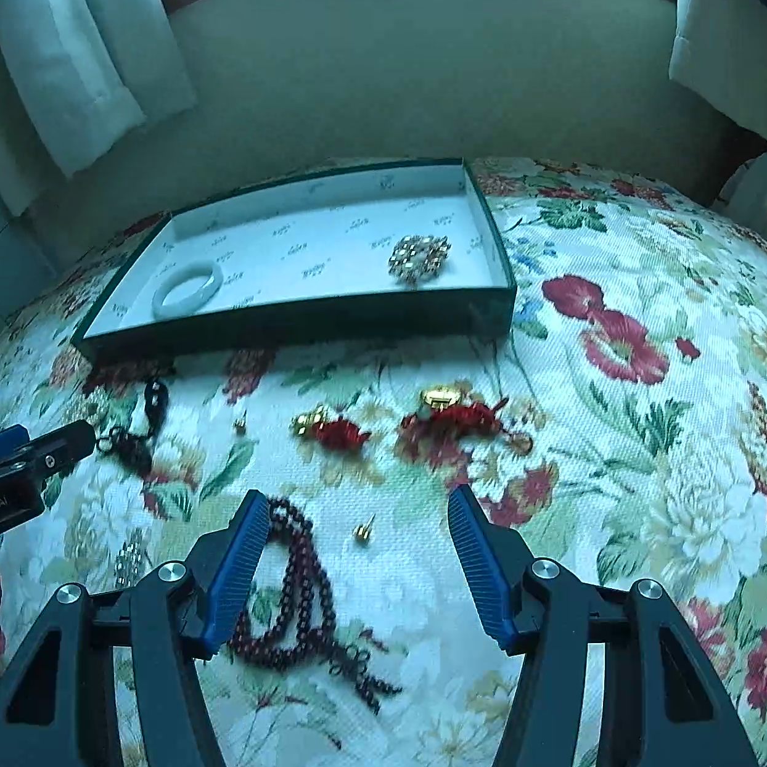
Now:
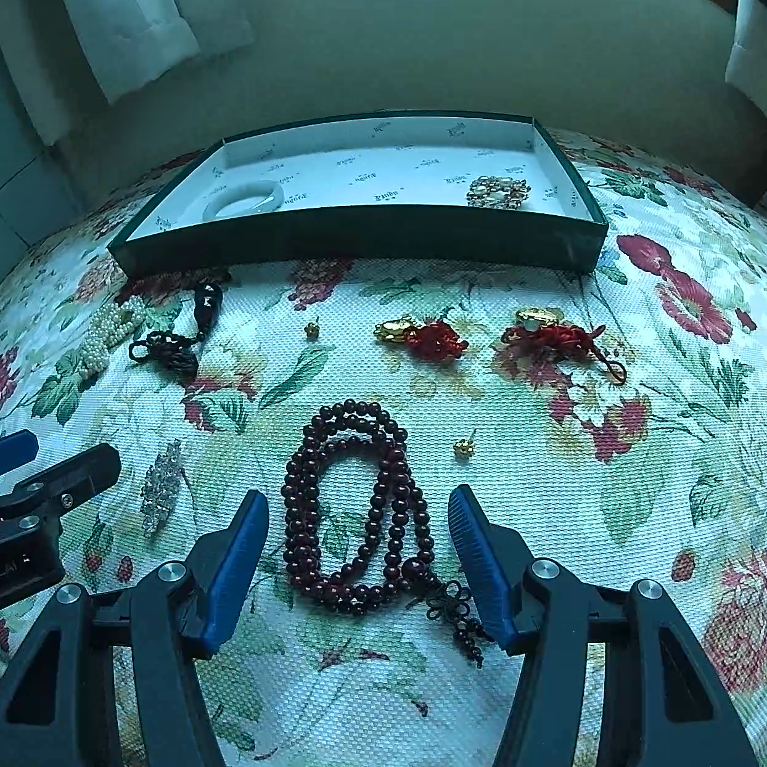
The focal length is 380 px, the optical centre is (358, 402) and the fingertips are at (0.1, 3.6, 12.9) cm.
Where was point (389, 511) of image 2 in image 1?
[298, 588]
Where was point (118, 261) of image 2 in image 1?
[82, 352]
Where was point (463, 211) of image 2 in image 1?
[370, 297]
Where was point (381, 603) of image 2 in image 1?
[298, 661]
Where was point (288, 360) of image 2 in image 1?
[221, 455]
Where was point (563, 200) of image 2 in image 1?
[487, 251]
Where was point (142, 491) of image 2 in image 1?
[116, 570]
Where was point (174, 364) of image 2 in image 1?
[132, 459]
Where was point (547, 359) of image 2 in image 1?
[449, 437]
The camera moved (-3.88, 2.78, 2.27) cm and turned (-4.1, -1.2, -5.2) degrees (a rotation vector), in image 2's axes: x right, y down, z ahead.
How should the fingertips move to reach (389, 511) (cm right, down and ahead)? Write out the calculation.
Same point in image 1: (298, 588)
Lens distortion: too large to triangulate
Depth: about 13.0 cm
Right of the camera = (x - centre x) * depth / focal length = (389 - 358) * 13.0 / 380 = 1.1 cm
Down from the camera = (y - centre y) * depth / focal length = (511 - 402) * 13.0 / 380 = 3.7 cm
From the fingertips = (right, down, depth) - fingertips = (1.1, 3.7, 13.0) - (0.1, 3.6, 12.9) = (1.0, 0.1, 0.1) cm
Between the fingers? yes
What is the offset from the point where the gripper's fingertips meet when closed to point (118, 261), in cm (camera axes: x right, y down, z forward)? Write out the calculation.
Same point in image 1: (82, 352)
Lens distortion: too large to triangulate
Depth: about 23.3 cm
Right of the camera: about -18.4 cm
Down from the camera: about -10.8 cm
From the fingertips = (right, down, depth) - fingertips = (-18.4, -10.8, 23.3) - (0.1, 3.6, 12.9) = (-18.5, -14.4, 10.4) cm
Between the fingers? no
